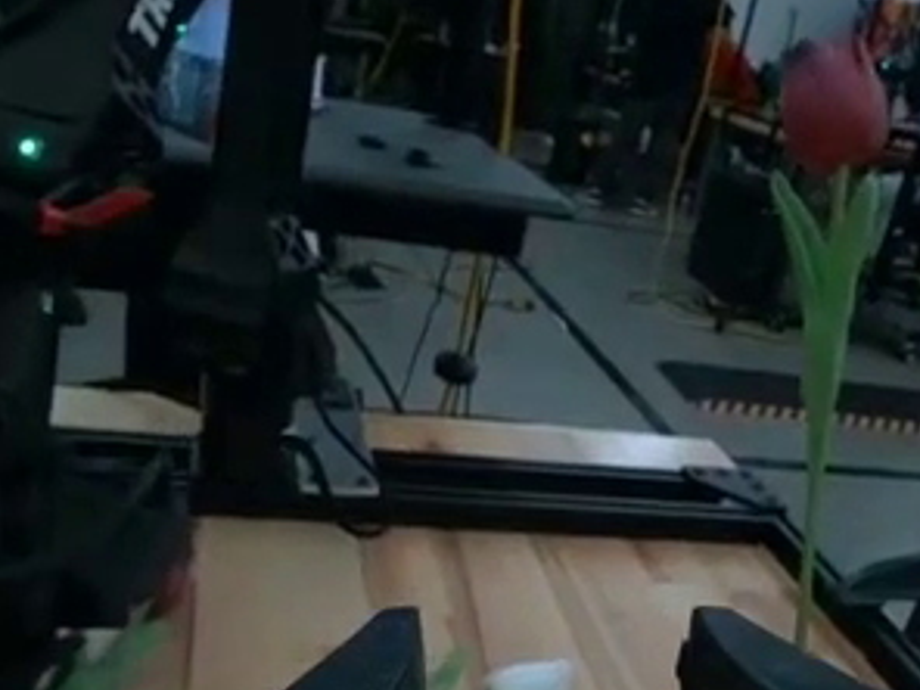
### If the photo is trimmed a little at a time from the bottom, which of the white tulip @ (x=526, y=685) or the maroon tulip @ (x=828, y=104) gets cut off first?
the white tulip

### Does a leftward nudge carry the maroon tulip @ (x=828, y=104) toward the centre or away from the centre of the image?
toward the centre

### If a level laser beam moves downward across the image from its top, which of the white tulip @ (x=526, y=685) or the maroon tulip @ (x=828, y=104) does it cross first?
the maroon tulip

